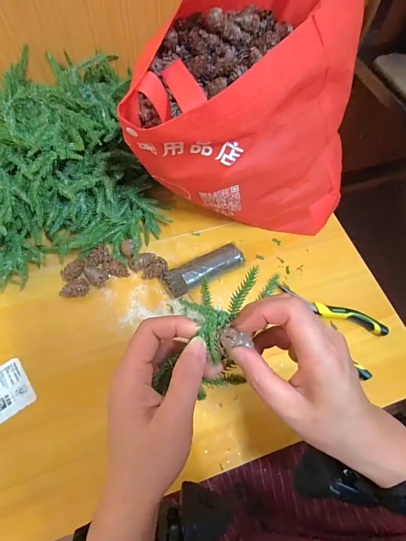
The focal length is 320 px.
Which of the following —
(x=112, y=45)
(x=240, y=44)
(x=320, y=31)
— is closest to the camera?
(x=320, y=31)

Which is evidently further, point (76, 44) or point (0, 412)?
point (76, 44)

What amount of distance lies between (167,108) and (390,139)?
1.817 feet

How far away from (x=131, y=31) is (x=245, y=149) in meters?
0.336

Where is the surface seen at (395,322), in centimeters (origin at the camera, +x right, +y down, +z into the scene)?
(26.3, 7.1, 43.3)

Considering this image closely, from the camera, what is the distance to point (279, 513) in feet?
1.217

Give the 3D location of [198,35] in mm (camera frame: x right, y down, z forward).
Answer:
(-7, -332, 448)

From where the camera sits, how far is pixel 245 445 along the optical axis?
1.135ft

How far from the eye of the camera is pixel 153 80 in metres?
0.296

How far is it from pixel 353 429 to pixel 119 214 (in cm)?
36.4

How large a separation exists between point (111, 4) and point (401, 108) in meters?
0.540

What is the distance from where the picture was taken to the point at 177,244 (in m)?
0.460

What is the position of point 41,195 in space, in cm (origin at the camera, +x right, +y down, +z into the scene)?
(-19.9, -9.2, 38.9)

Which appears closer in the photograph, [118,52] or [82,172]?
[82,172]

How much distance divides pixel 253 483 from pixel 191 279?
0.263 m

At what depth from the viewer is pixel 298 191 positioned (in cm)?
42.6

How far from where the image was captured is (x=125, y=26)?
1.608 feet

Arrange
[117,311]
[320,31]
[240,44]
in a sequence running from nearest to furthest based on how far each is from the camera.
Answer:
[320,31] → [117,311] → [240,44]

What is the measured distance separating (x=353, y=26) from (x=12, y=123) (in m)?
0.402

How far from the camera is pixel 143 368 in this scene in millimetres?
202

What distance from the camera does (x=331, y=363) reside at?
0.637ft

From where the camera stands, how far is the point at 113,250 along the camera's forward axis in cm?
44.4
